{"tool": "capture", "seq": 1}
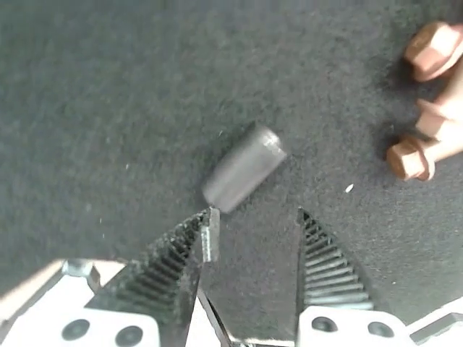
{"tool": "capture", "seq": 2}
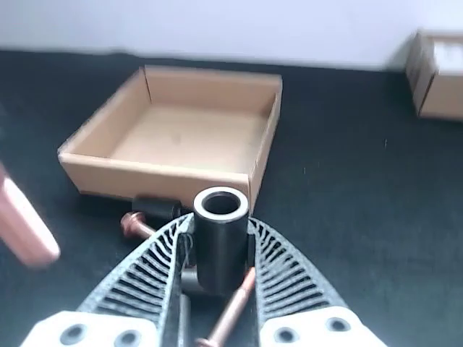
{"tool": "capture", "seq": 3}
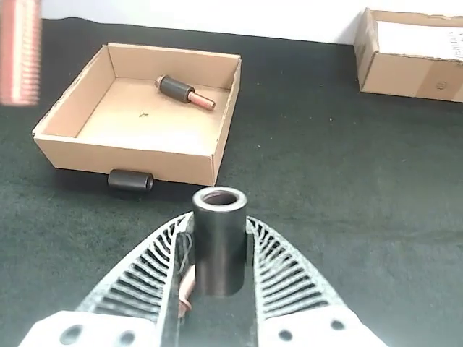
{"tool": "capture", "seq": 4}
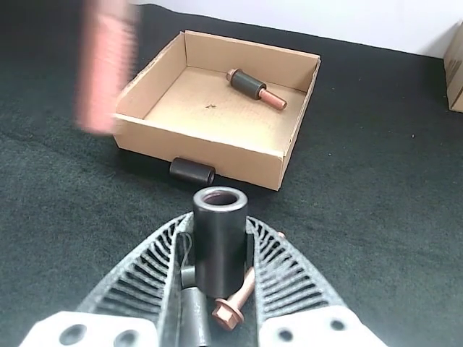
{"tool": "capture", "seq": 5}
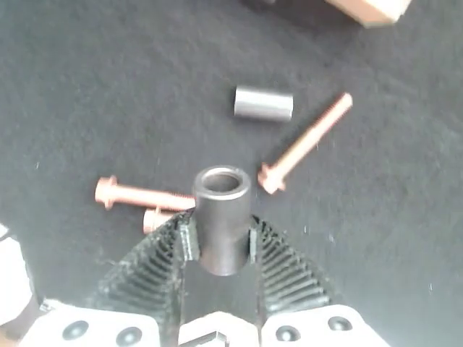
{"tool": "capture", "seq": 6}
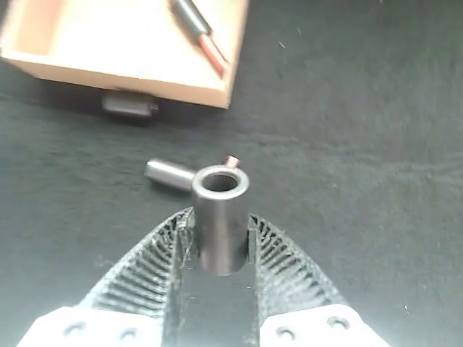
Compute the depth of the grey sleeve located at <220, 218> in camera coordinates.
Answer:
~0.105 metres.
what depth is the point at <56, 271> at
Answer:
~0.254 metres.
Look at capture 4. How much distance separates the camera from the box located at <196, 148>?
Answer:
~0.271 metres.
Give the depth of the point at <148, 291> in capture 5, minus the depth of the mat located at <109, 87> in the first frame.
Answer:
-0.037 metres.
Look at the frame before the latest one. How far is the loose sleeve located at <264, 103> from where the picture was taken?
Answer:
~0.200 metres.
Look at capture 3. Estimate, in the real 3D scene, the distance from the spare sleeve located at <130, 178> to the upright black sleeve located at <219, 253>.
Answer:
~0.194 metres.
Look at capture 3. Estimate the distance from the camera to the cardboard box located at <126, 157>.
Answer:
~0.284 metres.
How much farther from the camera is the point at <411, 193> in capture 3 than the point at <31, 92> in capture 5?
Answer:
0.080 metres.
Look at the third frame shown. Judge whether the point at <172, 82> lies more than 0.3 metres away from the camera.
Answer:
Yes.
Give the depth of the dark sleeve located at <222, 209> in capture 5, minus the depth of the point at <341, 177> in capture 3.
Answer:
-0.201 metres.
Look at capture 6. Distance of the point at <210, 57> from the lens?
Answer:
~0.253 metres.
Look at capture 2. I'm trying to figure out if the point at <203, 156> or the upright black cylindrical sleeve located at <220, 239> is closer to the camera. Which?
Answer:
The upright black cylindrical sleeve located at <220, 239>.
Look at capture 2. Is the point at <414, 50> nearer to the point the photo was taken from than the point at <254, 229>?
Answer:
No.
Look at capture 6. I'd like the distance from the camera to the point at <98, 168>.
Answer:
~0.260 metres.
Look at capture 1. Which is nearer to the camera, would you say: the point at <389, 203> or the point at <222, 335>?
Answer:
The point at <389, 203>.
